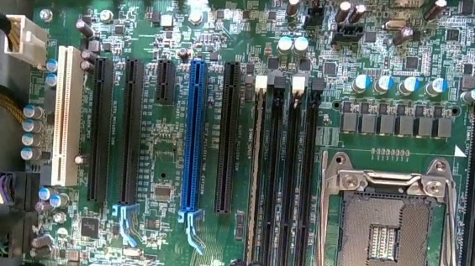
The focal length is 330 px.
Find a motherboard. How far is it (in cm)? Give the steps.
Position in the image: (285, 128)
Edge pixels: (22, 155), (470, 158)
Apparent size = sqrt((470 - 22)^2 + (158 - 155)^2) = 448 px
True size: about 27.1 cm
Distance from the camera = focal length * true size / apparent size = 330 * 27.1 / 448 = 20.0 cm
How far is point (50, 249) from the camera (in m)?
0.220
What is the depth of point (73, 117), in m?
0.207
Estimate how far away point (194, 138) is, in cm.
19.9
